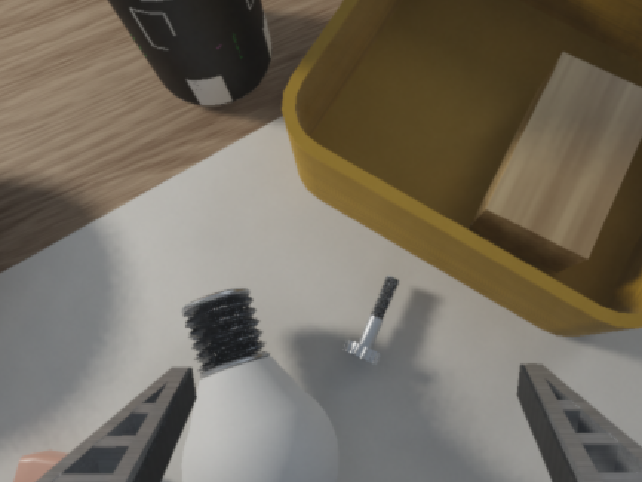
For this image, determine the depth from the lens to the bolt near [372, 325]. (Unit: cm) Approximately 21.2 centimetres.
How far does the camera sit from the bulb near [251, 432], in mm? Around 168 millimetres.
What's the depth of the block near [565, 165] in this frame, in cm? 19.9 centimetres from the camera.
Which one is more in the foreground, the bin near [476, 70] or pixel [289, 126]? The nearer one is pixel [289, 126].
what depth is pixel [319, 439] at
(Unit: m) I'd say 0.175 metres.
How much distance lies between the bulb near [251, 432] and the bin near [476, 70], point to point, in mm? approx 177 millimetres
